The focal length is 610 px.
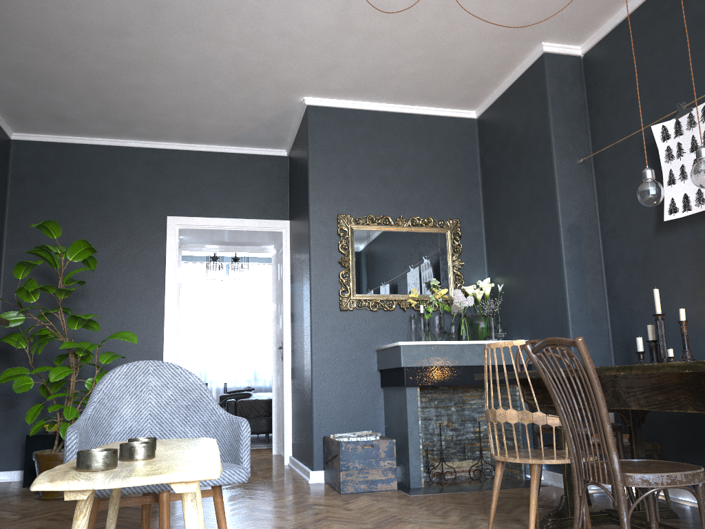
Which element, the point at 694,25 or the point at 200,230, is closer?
the point at 694,25

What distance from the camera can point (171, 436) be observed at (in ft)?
8.01

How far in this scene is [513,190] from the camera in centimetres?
468

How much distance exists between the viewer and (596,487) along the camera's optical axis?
12.3 feet

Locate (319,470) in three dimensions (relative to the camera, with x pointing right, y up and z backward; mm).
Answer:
(-245, -1440, -4475)

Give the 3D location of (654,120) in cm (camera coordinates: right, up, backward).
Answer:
(180, 92, -364)

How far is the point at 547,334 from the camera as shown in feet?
13.7

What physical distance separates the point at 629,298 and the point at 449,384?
129 centimetres

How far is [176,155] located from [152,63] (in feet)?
4.92

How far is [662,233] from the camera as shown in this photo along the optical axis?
3.56 meters

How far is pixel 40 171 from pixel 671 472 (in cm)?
547

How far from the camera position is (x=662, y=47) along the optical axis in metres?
3.58

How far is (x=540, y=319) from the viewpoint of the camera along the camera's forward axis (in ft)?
14.1

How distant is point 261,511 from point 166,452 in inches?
89.3

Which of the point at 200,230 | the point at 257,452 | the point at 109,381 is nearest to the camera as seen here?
the point at 109,381

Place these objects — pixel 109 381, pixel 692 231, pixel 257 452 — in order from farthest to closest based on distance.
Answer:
pixel 257 452 > pixel 692 231 > pixel 109 381

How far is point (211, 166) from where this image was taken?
5865 mm

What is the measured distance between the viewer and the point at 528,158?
4471mm

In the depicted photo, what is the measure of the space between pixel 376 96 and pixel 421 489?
3.03m

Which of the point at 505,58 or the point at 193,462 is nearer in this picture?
the point at 193,462

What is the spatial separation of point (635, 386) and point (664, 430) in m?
1.49

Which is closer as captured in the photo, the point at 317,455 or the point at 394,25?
the point at 394,25

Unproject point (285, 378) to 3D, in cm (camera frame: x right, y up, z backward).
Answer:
(-62, -96, -565)
